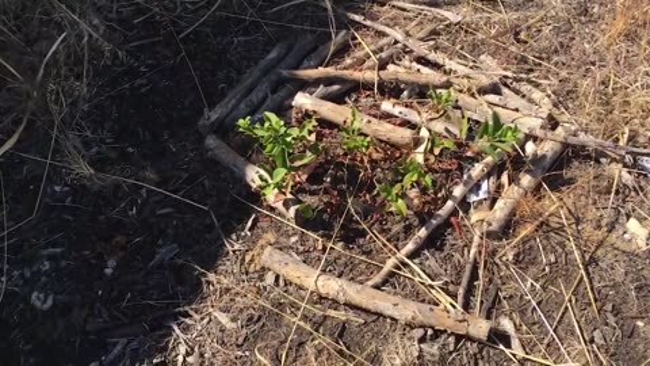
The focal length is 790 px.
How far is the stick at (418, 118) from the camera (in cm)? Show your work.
Endpoints: (380, 104), (460, 134)
Actual size ≈ 35.7 cm
Size in the image = sqrt((460 - 380)^2 + (134 - 104)^2) = 85 px
Distance from the camera = focal length * actual size / size in the image = 790 * 35.7 / 85 = 331.8 cm
